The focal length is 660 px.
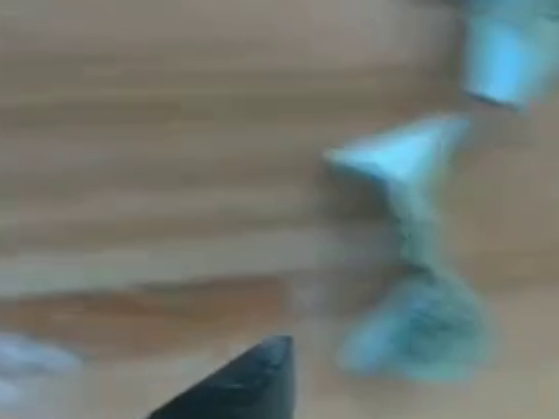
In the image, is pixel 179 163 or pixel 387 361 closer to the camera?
pixel 179 163

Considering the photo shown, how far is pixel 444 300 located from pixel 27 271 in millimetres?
78

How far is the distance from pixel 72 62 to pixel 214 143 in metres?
0.024

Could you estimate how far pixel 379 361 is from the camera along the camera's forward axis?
13.6cm

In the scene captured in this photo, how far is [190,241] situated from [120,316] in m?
0.019

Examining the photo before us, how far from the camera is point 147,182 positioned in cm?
11.5

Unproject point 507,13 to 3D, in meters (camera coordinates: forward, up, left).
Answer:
(0.107, 0.032, -0.038)

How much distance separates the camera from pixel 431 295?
0.429 ft

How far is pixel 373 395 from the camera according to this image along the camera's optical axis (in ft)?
0.459

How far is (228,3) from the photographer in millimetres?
108

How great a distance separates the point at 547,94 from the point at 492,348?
0.057 meters

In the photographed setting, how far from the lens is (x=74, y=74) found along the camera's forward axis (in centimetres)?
10.8

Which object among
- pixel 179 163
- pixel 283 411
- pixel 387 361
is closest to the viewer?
pixel 283 411

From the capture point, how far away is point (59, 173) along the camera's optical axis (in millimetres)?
113

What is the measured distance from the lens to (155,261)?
12.1cm

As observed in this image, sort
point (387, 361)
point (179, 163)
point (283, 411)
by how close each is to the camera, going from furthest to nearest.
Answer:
point (387, 361)
point (179, 163)
point (283, 411)

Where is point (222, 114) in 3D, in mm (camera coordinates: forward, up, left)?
(114, 15, 9)

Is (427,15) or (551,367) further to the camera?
(551,367)

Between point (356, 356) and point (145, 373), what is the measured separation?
4.2 cm

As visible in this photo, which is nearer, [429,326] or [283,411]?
[283,411]

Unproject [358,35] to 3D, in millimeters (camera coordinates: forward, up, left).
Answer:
(113, 29, -14)

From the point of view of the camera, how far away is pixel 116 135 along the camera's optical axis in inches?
4.41

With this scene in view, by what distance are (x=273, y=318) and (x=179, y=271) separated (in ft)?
0.067
